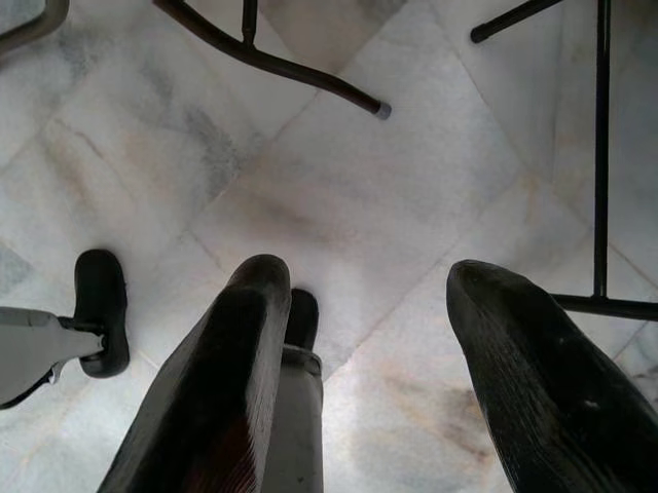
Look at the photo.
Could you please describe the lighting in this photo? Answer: The lighting is uneven, with a bright patch on the floor at the lower centre and dimmer areas towards the top and edges.
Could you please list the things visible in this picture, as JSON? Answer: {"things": ["pale marble-look tiled floor", "two dark gripper fingers", "dark tubular metal legs", "black rounded feet on grey and white supports"]}
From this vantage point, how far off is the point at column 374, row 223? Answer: 0.645 m
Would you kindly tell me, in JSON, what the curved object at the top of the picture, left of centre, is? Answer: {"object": "dark curved metal tube with a grey end cap, which looks like a furniture leg"}
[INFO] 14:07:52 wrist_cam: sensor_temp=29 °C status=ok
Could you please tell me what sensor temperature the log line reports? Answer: The log line reports a sensor temperature of 29 °C.
